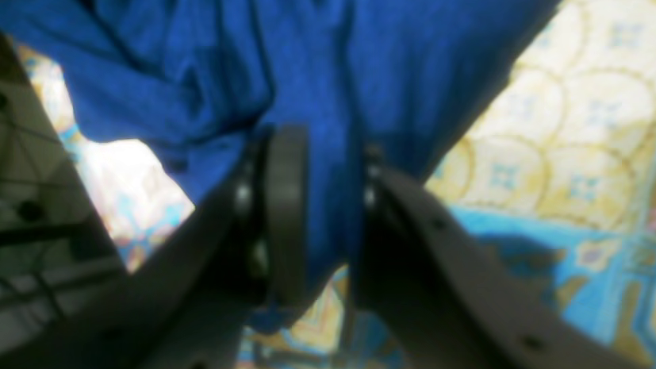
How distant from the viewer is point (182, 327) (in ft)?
0.208

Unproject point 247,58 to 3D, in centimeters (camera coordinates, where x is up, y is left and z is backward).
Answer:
(4.6, 2.9, -15.7)

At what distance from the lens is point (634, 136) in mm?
161

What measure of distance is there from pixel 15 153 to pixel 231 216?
1.460 metres

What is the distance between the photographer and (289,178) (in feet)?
0.308

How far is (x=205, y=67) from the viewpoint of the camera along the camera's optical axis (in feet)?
0.490

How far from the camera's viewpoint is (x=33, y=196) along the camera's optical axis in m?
1.221

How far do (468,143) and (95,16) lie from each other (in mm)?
158

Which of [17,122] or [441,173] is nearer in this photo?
[441,173]

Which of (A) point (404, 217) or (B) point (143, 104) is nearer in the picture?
(A) point (404, 217)

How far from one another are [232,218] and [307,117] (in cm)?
7.3

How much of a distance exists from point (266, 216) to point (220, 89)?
0.074 metres

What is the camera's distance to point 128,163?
244mm

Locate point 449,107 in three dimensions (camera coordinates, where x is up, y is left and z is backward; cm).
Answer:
(2.8, -4.4, -16.0)

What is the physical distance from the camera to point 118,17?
16.8 centimetres

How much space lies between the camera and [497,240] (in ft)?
0.586

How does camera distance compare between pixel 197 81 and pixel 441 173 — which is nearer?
pixel 197 81

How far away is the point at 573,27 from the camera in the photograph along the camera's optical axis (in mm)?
166

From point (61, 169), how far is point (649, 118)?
4.384 ft

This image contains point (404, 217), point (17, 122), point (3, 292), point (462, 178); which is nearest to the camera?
point (404, 217)

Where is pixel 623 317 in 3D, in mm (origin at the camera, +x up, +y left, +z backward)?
(-50, -110, -164)

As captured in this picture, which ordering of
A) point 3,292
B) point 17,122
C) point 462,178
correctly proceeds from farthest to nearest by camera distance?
point 17,122
point 3,292
point 462,178
